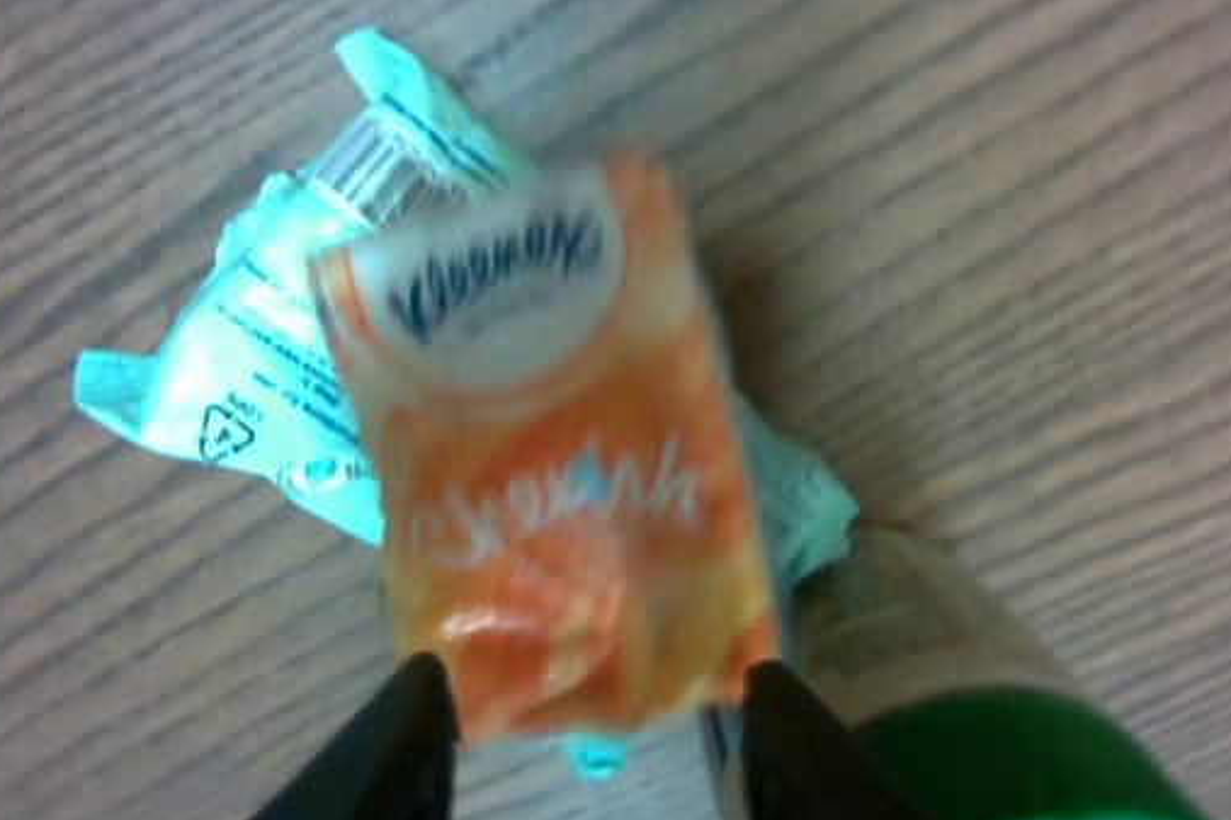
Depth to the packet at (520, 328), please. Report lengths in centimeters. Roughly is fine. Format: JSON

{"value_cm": 10}

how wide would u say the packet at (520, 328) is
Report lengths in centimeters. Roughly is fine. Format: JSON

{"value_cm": 5}

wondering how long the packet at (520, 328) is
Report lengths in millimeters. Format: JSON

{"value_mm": 70}

